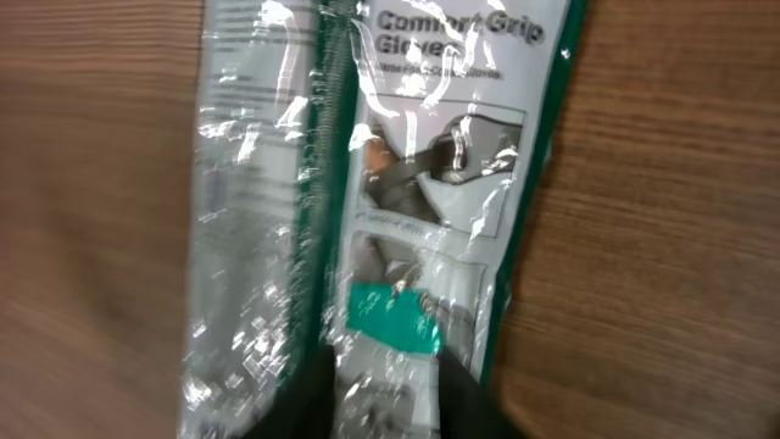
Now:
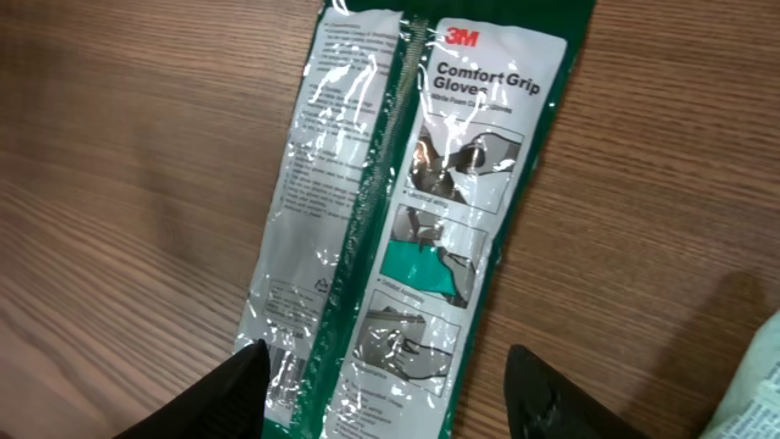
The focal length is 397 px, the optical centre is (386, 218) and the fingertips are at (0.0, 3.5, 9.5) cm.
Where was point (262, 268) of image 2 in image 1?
[197, 330]
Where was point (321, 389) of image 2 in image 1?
out of view
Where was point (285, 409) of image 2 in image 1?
out of view
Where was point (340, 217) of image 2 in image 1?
[280, 256]
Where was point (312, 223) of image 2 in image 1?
[246, 267]
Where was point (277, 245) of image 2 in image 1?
[208, 299]
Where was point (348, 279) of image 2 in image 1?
[304, 339]
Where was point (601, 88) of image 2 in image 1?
[645, 14]
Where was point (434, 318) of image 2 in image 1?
[424, 392]
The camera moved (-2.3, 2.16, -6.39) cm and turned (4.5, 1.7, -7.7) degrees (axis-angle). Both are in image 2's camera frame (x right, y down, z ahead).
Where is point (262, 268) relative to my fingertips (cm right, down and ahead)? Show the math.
Same point in image 1: (197, 330)
Lens distortion: small
Corrected for the turn = (197, 330) rotated by (-4.5, -1.7, 7.7) degrees = (162, 338)
Disparity in x = 162 - 262 = -100 px
Pixels from centre = 162 - 386 = -224 px
Depth = (focal length × move right - pixels from centre × move ahead) / disparity = (397 × (-2.3) - (-224) × (-6.39)) / (-100) = (-913.1 - 1431.36) / (-100) = -2344.46 / (-100) = 23.4 cm
Right of the camera = (x - centre x) × depth / focal length = (262 - 386) × 23.4 / 397 = -7.3 cm
Down from the camera = (y - centre y) × depth / focal length = (268 - 218) × 23.4 / 397 = 2.9 cm
From the fingertips = (right, down, depth) - fingertips = (-7.3, 2.9, 23.4) - (0.0, 3.5, 9.5) = (-7.3, -0.6, 13.9) cm
Would closing now pinch that exact spot? no
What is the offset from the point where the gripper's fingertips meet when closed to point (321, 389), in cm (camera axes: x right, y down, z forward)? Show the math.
Same point in image 1: out of view, so can't triangulate
Depth ≈ 21.8 cm
Right of the camera = (x - centre x) × depth / focal length = (321 - 386) × 21.8 / 397 = -3.6 cm
Down from the camera = (y - centre y) × depth / focal length = (389 - 218) × 21.8 / 397 = 9.4 cm
From the fingertips = (right, down, depth) - fingertips = (-3.6, 9.4, 21.8) - (0.0, 3.5, 9.5) = (-3.6, 5.9, 12.3) cm
Would closing now pinch that exact spot? no
